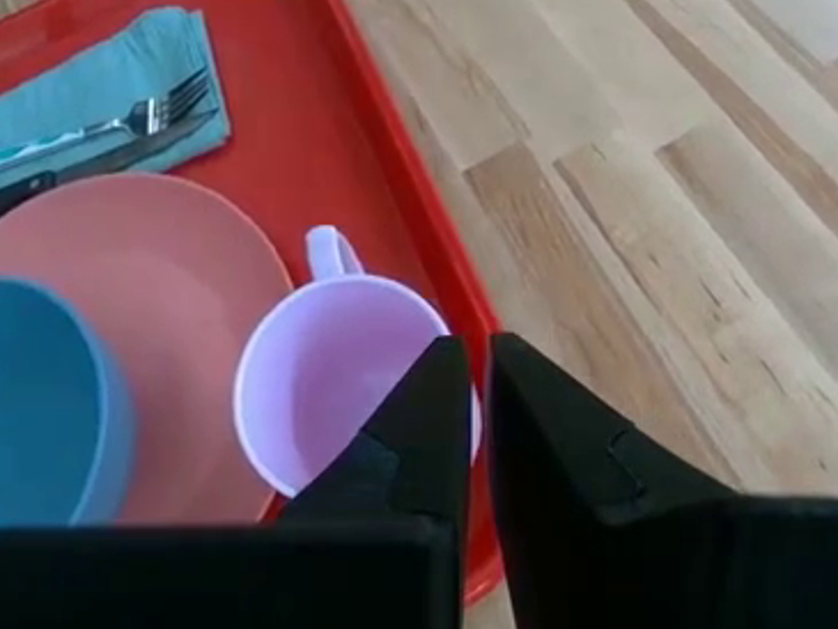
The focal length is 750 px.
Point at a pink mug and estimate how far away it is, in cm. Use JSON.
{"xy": [336, 345], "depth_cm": 32.5}
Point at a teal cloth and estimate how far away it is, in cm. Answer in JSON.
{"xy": [122, 72], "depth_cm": 48.1}
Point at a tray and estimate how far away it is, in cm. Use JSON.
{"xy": [317, 164], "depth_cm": 42.5}
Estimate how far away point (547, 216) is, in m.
0.383
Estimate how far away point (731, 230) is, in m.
0.359
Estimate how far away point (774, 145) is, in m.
0.373
